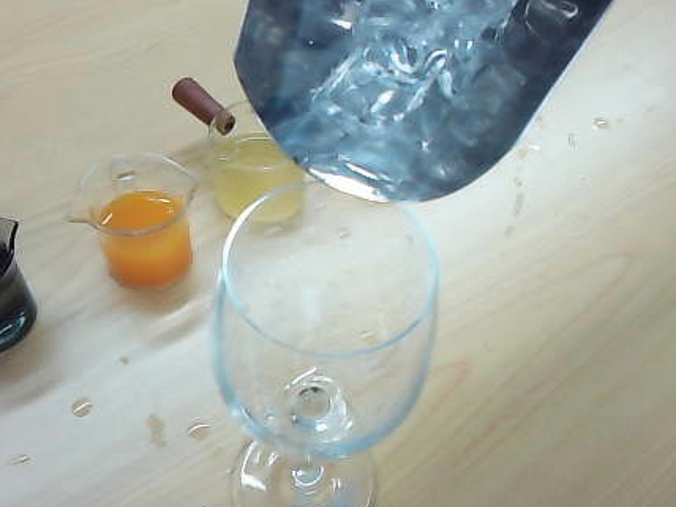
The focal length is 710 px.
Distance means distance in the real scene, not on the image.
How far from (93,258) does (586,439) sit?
0.310 metres

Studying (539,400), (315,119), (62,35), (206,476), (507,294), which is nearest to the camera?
(315,119)

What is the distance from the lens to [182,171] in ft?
1.563

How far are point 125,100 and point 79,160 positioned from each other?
0.207ft

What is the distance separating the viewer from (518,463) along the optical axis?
38.9cm

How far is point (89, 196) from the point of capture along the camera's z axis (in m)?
0.471

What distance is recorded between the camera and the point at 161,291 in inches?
17.16

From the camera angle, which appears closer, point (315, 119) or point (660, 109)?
point (315, 119)

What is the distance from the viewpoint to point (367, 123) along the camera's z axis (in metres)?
0.226

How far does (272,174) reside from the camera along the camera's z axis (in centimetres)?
45.3

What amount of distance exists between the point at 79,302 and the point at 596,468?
308 millimetres

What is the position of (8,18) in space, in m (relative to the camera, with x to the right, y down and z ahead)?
(-0.252, -0.181, 0.568)

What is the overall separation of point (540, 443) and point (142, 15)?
442 millimetres

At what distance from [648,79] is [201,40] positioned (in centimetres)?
37.0

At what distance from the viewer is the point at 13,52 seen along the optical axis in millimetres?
547

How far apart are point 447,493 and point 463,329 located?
0.102m

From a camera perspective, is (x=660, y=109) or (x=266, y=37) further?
(x=660, y=109)

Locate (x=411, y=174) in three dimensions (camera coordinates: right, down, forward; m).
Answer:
(0.023, -0.025, 0.221)

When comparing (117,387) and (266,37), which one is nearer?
(266,37)

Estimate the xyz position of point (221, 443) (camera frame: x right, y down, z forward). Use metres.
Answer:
(-0.061, 0.100, 0.384)

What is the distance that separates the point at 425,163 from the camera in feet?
0.727

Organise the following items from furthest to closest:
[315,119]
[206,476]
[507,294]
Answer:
[507,294] > [206,476] > [315,119]

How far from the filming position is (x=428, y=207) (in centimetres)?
49.2
